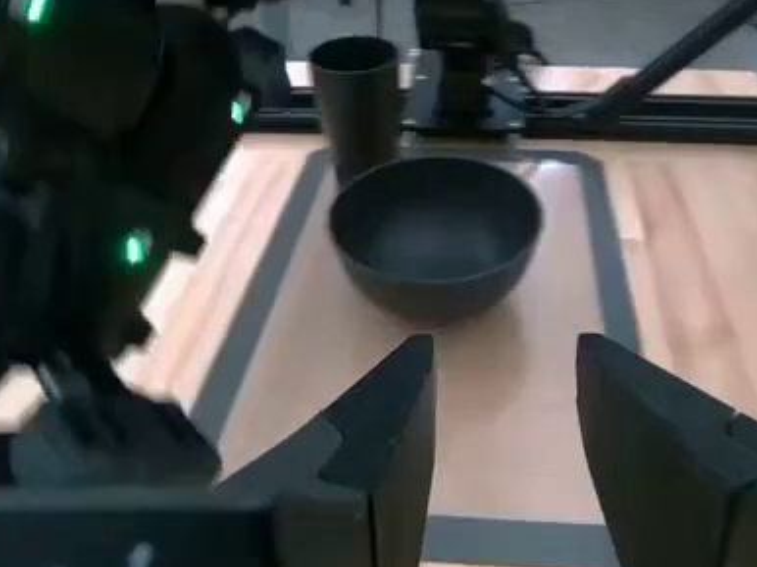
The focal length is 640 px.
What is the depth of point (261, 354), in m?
0.443
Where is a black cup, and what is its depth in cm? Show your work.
Position in the image: (353, 61)
Edges: (320, 113), (401, 104)
Size in pixels = sqrt((401 - 320)^2 + (113 - 104)^2) = 81 px
Actual size ≈ 6.7 cm
Distance from the camera = focal length * actual size / size in pixels = 640 * 6.7 / 81 = 52.9 cm
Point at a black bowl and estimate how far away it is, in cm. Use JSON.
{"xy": [436, 218], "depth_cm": 50.7}
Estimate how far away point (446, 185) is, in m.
0.503
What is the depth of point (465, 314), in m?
0.415
